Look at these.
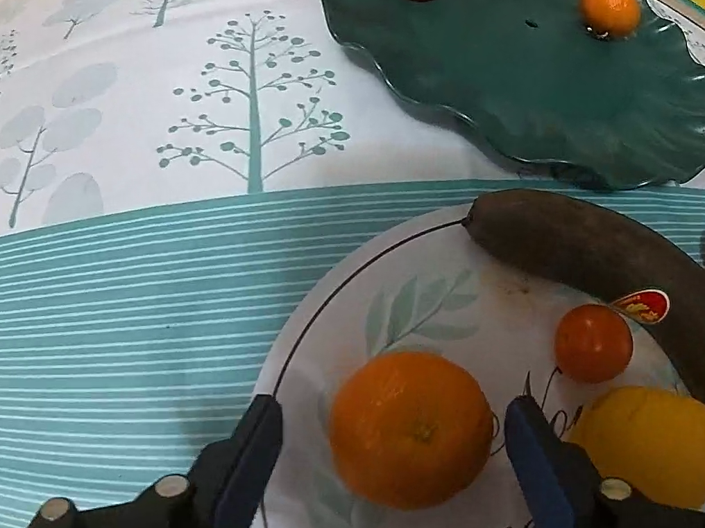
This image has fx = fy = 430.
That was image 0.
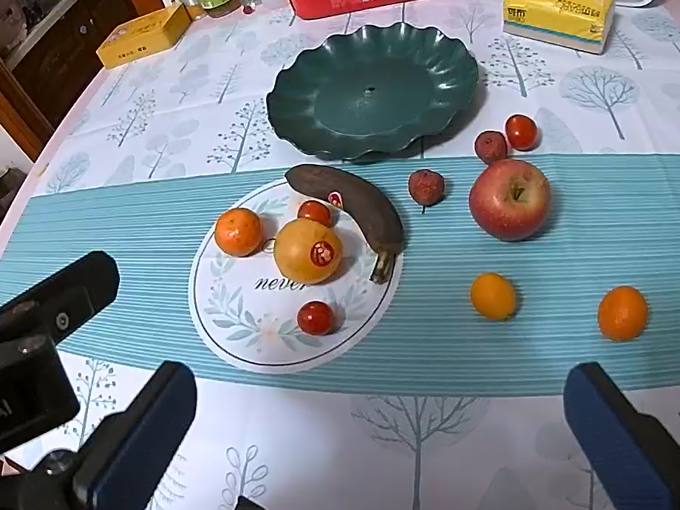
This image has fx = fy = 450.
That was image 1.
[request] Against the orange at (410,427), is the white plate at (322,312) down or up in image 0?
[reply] up
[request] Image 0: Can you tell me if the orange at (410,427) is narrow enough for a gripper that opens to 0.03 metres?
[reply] no
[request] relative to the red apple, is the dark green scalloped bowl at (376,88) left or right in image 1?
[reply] left
